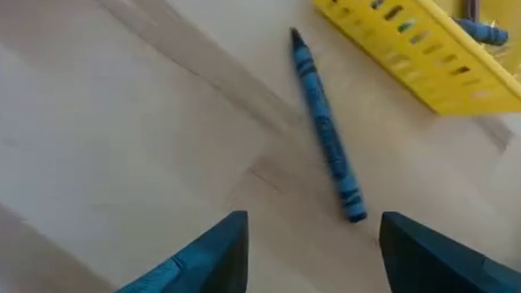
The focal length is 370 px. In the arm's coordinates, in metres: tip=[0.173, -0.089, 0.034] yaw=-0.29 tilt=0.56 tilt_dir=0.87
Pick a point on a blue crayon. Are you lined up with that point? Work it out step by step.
Blue crayon: pixel (317, 103)
Going straight down, the gripper lands at: (286, 230)
Offset right in the picture ≈ 0.013 m
Offset up in the picture ≈ 0.056 m
Picture right, in the arm's axes = (cos(yaw), sin(yaw)) = (cos(-0.29), sin(-0.29)) = (0.958, -0.286)
Picture up, in the arm's axes = (-sin(yaw), cos(yaw)) = (0.286, 0.958)
Move = offset right × picture right + offset up × picture up = 0.013 × (0.958, -0.286) + 0.056 × (0.286, 0.958) = (0.028, 0.050) m
Goal = tip + move = (0.173, -0.089) + (0.028, 0.050) = (0.201, -0.039) m
Distance to move = √(0.028² + 0.050²) = 0.057 m
Lined up (within 0.02 m)? 0.057 ≥ 0.02, so no
